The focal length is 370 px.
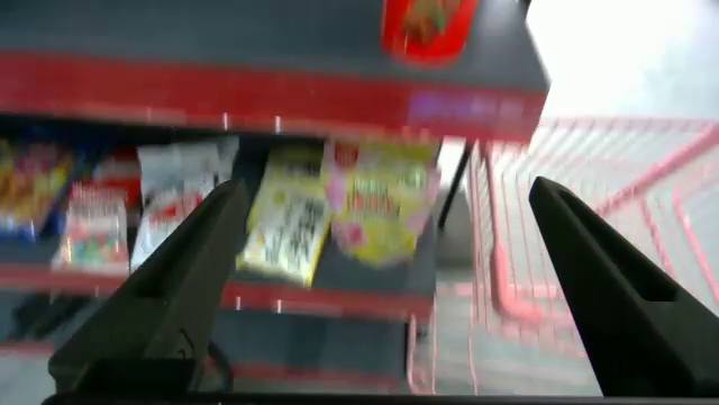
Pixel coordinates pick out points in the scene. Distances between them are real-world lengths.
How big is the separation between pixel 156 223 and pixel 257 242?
174 mm

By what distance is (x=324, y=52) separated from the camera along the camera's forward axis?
267 mm

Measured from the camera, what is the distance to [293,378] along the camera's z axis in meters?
0.899

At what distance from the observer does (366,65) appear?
25.9 centimetres

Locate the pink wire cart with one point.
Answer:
(644, 187)

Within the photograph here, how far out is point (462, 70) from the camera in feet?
0.869

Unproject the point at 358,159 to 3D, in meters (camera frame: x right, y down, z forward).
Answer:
(0.007, -0.062, 0.518)

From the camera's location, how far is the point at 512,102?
0.874 feet

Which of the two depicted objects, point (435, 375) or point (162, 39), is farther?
point (435, 375)

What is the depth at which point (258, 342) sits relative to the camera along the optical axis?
3.053ft

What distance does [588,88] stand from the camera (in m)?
1.771

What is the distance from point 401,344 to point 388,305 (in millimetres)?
383

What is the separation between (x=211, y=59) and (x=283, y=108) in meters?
0.059

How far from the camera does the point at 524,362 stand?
3.204 ft

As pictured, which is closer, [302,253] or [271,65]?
[271,65]

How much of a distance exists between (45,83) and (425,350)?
91.5 cm

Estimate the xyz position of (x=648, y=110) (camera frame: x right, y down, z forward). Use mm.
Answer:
(1381, -434, 1703)

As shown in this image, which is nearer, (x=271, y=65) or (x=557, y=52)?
(x=271, y=65)
